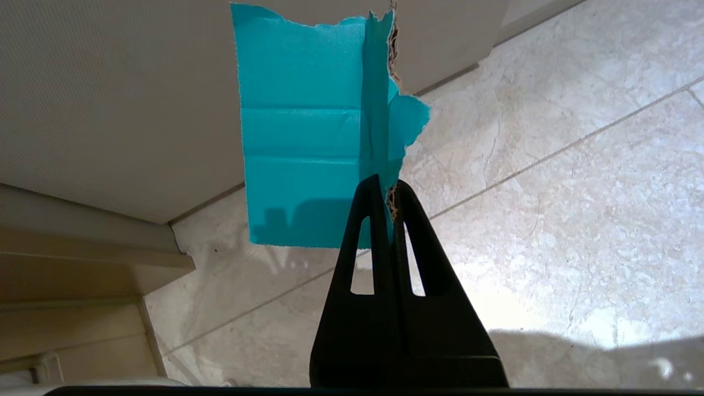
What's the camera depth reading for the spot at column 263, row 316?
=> Approx. 39.6 cm.
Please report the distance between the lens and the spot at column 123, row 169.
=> Approx. 27.3 cm.
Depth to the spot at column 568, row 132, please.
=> Approx. 39.3 cm.
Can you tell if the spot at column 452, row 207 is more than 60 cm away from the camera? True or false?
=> False.
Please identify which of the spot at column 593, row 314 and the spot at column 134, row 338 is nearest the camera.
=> The spot at column 593, row 314.
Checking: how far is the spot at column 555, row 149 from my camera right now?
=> Approx. 39.1 cm.
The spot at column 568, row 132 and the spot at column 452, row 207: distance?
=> Approx. 15.6 cm.
